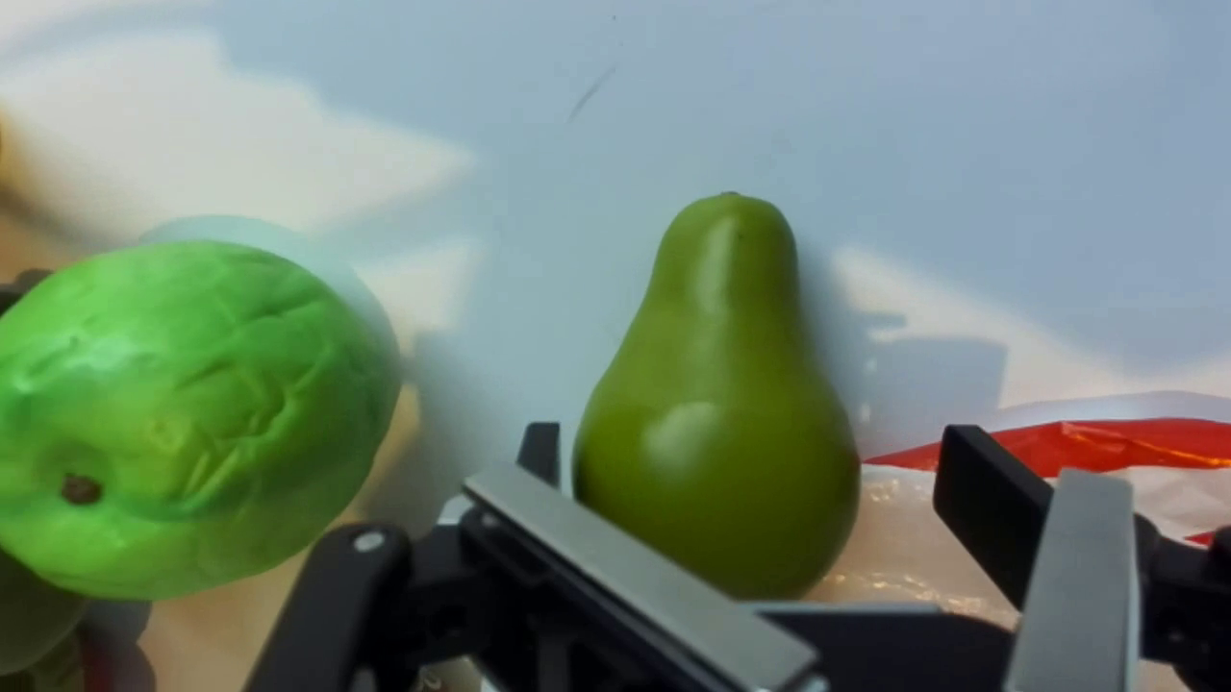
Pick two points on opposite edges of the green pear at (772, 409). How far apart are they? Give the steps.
Actual size ≈ 5.5 cm
Opposite edges: (622, 341), (856, 447)
Size in the image = √((856 − 622)² + (447 − 341)²) = 257 px
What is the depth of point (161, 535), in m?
0.133
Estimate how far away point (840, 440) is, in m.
0.146
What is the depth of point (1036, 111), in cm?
17.1
